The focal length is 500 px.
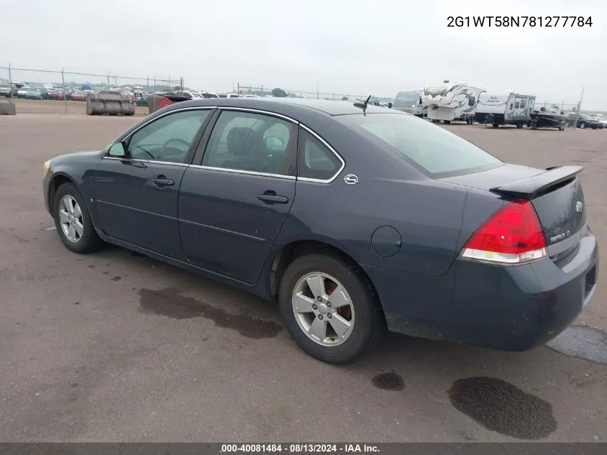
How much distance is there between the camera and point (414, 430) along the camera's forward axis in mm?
2617

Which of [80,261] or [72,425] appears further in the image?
[80,261]

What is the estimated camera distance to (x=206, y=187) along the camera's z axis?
3.65 meters

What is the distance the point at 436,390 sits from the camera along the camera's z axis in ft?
9.85

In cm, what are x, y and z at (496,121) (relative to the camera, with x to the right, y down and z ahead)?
(1395, -769, 3646)

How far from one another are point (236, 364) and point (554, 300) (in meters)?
1.88

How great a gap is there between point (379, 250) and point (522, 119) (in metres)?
39.5

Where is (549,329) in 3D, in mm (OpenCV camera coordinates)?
(1277, 530, 2616)

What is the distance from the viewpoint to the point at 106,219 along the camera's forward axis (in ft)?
15.0

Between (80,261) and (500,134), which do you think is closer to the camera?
(80,261)

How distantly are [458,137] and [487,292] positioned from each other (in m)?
1.86

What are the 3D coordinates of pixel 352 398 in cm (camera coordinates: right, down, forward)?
(28, 98, 287)

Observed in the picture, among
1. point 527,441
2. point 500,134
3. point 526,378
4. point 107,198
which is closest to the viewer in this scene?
point 527,441

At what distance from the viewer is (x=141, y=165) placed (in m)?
4.20

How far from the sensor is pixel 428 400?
290cm

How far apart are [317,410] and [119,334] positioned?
5.13 ft

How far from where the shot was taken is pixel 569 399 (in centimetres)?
293

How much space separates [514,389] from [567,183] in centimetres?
127

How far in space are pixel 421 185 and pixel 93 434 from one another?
2134 mm

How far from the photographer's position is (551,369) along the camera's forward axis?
3.25 m

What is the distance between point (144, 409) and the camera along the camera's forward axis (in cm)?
271

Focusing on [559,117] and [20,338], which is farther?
[559,117]

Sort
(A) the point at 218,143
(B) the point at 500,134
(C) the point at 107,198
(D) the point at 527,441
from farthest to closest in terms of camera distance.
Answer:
(B) the point at 500,134 → (C) the point at 107,198 → (A) the point at 218,143 → (D) the point at 527,441
